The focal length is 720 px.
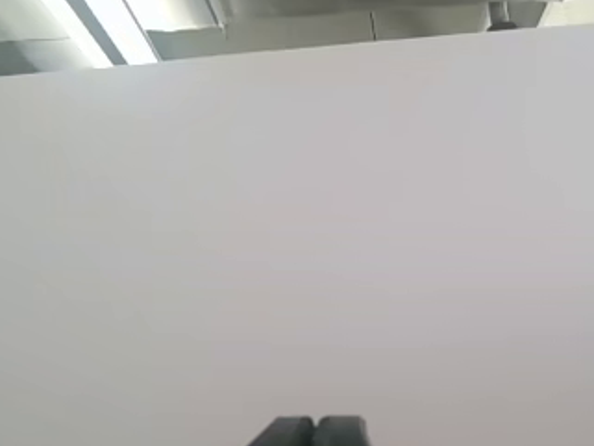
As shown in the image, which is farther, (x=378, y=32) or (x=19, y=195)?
(x=378, y=32)

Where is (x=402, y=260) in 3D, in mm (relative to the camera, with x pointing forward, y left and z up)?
(558, -83, -29)

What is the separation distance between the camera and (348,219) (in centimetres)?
57.1

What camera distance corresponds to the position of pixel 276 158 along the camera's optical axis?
0.590 meters

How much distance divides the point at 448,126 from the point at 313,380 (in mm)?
228

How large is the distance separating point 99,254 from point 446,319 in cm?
27.6

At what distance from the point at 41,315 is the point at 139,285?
78 millimetres

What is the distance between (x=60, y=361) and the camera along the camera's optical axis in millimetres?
573

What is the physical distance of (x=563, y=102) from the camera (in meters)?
0.572

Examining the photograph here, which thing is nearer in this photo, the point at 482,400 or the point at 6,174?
the point at 482,400

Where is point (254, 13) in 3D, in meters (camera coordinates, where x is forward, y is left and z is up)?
(2.156, 0.113, 0.594)

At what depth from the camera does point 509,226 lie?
55.3cm

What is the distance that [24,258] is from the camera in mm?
597

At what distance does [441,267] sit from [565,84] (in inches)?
7.26

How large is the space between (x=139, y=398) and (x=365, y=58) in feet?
1.065

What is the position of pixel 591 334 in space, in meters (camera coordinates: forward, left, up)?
(0.525, -0.226, -0.085)

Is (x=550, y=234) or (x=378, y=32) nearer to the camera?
(x=550, y=234)

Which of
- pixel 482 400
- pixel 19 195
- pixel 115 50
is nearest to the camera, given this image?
pixel 482 400

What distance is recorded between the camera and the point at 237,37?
2338 mm

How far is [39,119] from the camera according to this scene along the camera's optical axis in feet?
2.048

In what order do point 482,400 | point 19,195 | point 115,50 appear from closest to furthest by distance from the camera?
point 482,400 < point 19,195 < point 115,50

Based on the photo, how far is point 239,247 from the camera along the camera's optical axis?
1.892 feet

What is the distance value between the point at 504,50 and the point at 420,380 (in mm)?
279
